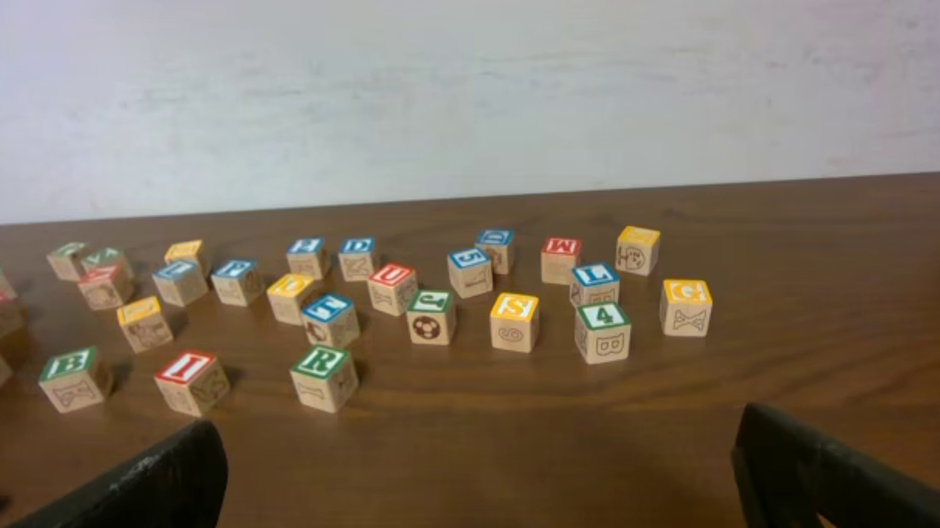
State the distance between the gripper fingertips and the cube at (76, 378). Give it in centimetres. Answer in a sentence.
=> Distance is 37.0 centimetres.
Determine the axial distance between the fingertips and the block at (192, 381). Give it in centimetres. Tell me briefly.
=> About 19.6 centimetres.
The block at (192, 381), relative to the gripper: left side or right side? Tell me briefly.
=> left
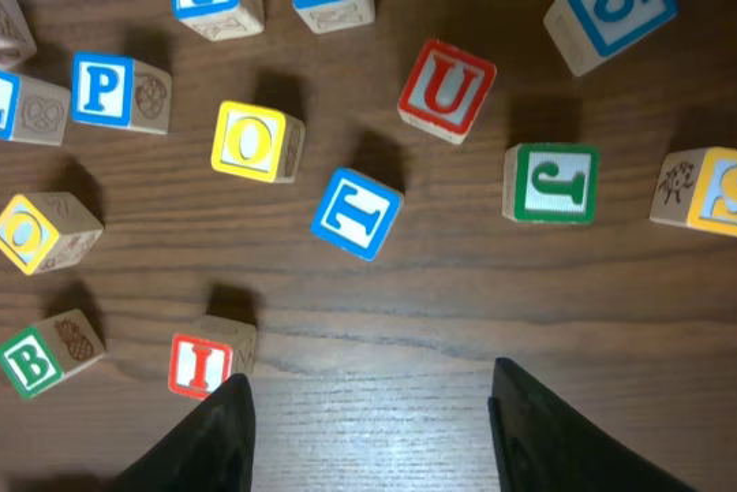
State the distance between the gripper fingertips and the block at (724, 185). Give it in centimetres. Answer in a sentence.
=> Distance is 16.0 centimetres.
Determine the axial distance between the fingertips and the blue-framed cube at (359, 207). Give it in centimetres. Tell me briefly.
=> About 10.1 centimetres.
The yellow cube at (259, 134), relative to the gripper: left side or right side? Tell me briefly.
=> left
